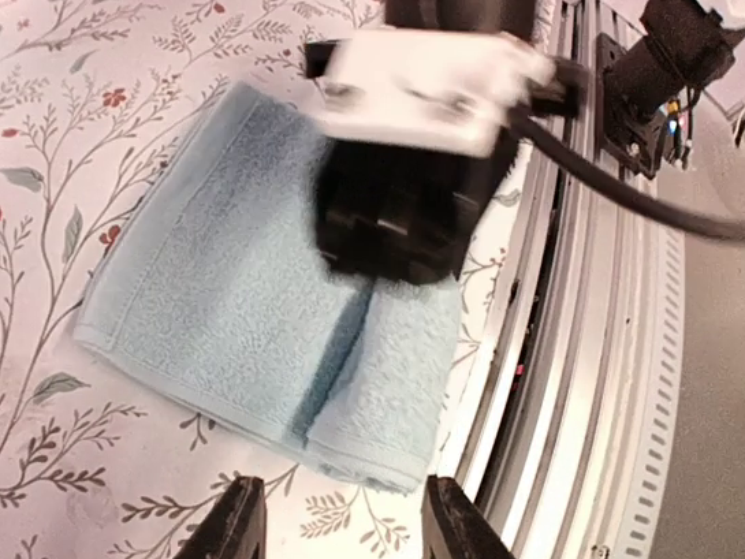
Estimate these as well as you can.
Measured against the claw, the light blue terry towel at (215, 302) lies left.
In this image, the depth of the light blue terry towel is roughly 0.203 m.
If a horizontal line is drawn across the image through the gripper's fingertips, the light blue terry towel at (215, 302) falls above it.
